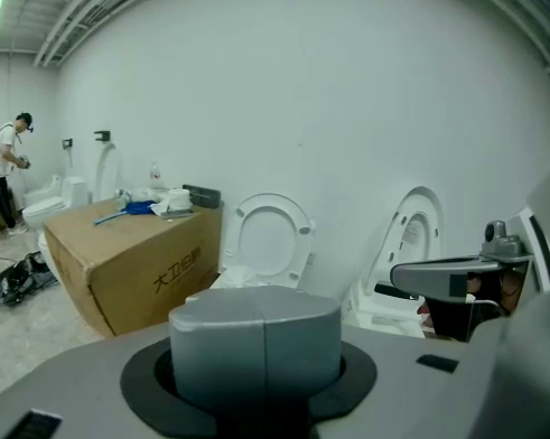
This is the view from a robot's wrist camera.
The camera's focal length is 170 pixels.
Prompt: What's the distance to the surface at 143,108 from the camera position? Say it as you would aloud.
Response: Ninety-three centimetres.

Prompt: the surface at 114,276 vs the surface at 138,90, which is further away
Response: The surface at 138,90.

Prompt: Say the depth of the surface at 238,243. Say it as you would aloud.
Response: Seventy-two centimetres.

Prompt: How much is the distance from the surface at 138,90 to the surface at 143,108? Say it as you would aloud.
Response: Twenty centimetres.

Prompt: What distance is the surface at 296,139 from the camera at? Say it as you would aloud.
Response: Eighty-four centimetres.

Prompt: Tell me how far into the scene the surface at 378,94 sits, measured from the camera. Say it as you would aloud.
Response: Seventy-one centimetres.

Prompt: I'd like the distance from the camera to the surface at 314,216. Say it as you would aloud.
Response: Ninety-four centimetres.

